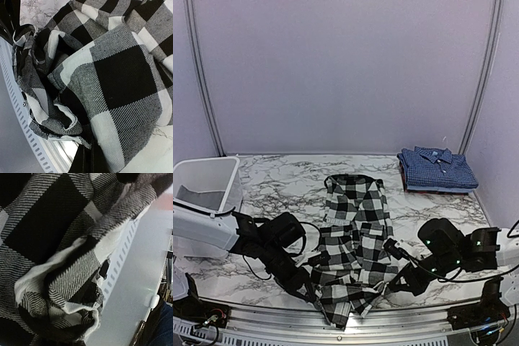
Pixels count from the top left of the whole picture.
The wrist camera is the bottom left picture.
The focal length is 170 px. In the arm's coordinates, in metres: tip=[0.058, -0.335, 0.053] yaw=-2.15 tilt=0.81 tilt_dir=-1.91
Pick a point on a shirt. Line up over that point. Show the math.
Shirt: pixel (2, 216)
Where the gripper would land: (34, 313)
Gap right in the picture ~ -0.014 m
Gap up in the picture ~ 0.071 m
Picture right, in the arm's axes = (cos(yaw), sin(yaw)) = (cos(-2.15), sin(-2.15)) = (-0.547, -0.837)
Picture up, in the arm's axes = (-sin(yaw), cos(yaw)) = (0.837, -0.547)
Move = gap right * picture right + gap up * picture up = -0.014 * (-0.547, -0.837) + 0.071 * (0.837, -0.547) = (0.067, -0.027) m
Goal = tip + move = (0.058, -0.335) + (0.067, -0.027) = (0.125, -0.362) m
Distance to move = sqrt(0.067**2 + (-0.027)**2) = 0.072 m
Lined up before the move (within 0.02 m)? 0.072 >= 0.02, so no
